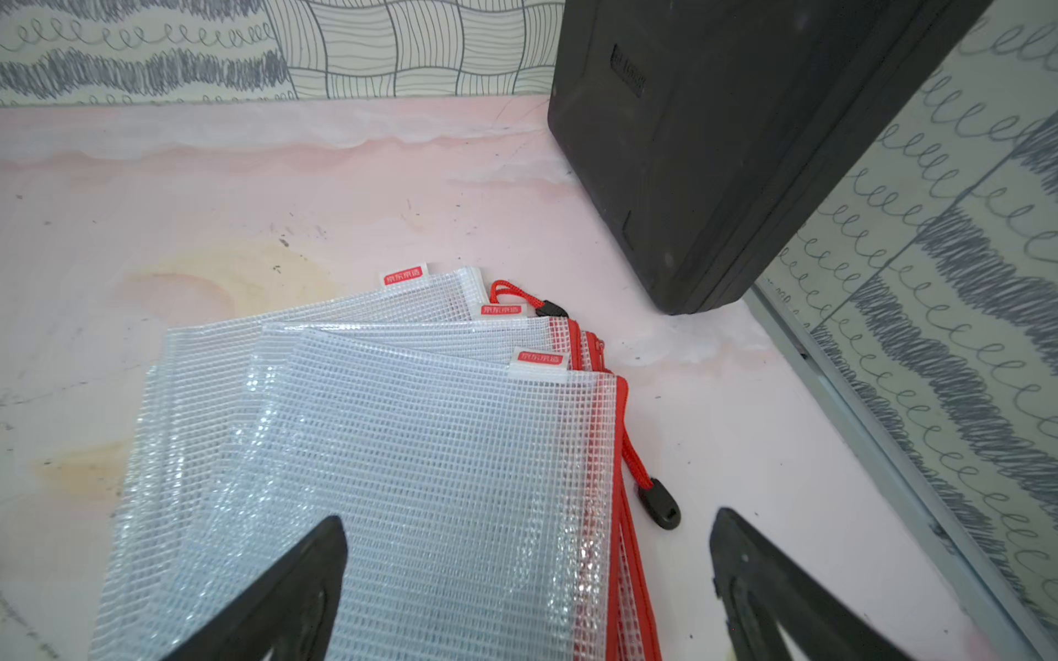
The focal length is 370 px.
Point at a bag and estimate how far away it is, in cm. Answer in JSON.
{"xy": [435, 458], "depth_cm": 18.3}
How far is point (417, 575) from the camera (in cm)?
15.4
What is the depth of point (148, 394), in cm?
18.9
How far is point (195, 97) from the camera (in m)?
0.344
